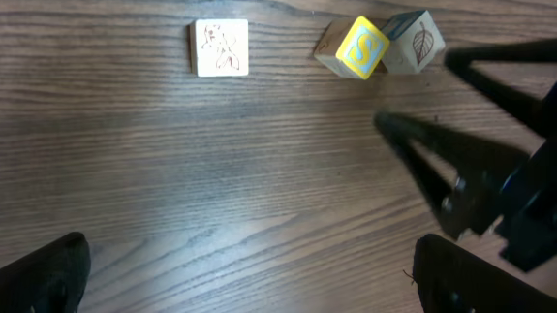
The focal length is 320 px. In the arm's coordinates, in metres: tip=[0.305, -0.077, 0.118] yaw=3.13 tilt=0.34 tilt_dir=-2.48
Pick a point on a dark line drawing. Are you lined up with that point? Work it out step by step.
Dark line drawing: at (220, 40)
Going straight down, the gripper lands at: (196, 144)
Gap right in the image ~ 0.011 m
Gap up in the image ~ 0.066 m
Image right, in the arm's axes = (cos(yaw), sin(yaw)) = (cos(3.13), sin(3.13)) = (-1.000, 0.012)
Image up, in the arm's axes = (-sin(yaw), cos(yaw)) = (-0.012, -1.000)
Move = gap right * image right + gap up * image up = 0.011 * (-1.000, 0.012) + 0.066 * (-0.012, -1.000) = (-0.012, -0.066) m
Goal = tip + move = (0.305, -0.077) + (-0.012, -0.066) = (0.293, -0.143) m
Distance to move = sqrt((-0.012)**2 + (-0.066)**2) = 0.067 m
Lined up (within 0.02 m)? 0.067 >= 0.02, so no
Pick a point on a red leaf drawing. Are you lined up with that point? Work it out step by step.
Red leaf drawing: at (424, 40)
Going straight down, the gripper lands at: (196, 144)
Gap right in the image ~ 0.149 m
Gap up in the image ~ 0.071 m
Image right, in the arm's axes = (cos(yaw), sin(yaw)) = (cos(3.13), sin(3.13)) = (-1.000, 0.012)
Image up, in the arm's axes = (-sin(yaw), cos(yaw)) = (-0.012, -1.000)
Move = gap right * image right + gap up * image up = 0.149 * (-1.000, 0.012) + 0.071 * (-0.012, -1.000) = (-0.150, -0.069) m
Goal = tip + move = (0.305, -0.077) + (-0.150, -0.069) = (0.155, -0.146) m
Distance to move = sqrt((-0.150)**2 + (-0.069)**2) = 0.165 m
Lined up (within 0.02 m)? 0.165 >= 0.02, so no
